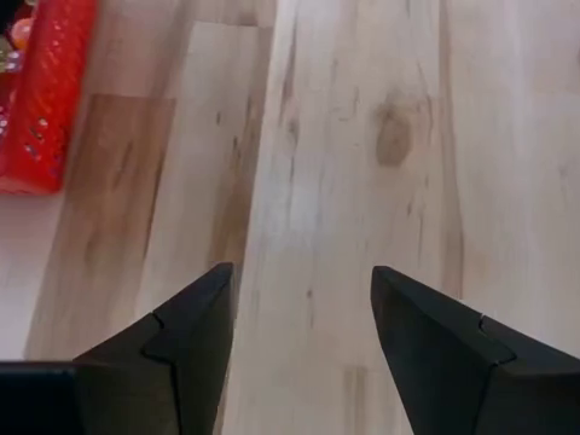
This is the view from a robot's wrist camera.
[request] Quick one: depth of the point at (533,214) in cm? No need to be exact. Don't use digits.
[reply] Nineteen centimetres.
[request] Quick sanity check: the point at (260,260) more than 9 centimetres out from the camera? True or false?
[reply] True.
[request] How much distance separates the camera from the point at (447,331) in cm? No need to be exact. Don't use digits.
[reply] Seven centimetres.
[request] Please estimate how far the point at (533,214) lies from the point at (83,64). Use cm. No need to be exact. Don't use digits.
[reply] Twenty-four centimetres.
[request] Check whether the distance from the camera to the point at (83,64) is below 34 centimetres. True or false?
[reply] True.
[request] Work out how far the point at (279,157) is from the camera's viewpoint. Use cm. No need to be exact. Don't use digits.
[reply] Nineteen centimetres.
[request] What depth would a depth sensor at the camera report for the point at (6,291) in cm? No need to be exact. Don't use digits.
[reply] Seventeen centimetres.
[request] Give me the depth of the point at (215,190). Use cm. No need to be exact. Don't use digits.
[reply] Eighteen centimetres.
